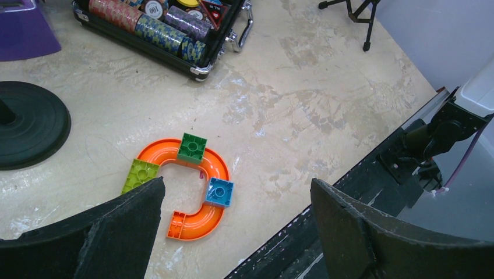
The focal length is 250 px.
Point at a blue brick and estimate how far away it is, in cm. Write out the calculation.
Location: (218, 191)
Edge pixels: (206, 190), (231, 195)
Size in pixels = √((231 - 206)² + (195 - 190)²) = 25 px
True size ≈ 3.3 cm
Depth = focal length · true size / size in pixels = 250 · 3.3 / 25 = 33.0 cm
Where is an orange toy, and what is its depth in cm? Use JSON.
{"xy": [191, 226], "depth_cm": 31.1}
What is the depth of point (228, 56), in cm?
45.6
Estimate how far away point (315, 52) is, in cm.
55.0
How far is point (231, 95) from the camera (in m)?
0.425
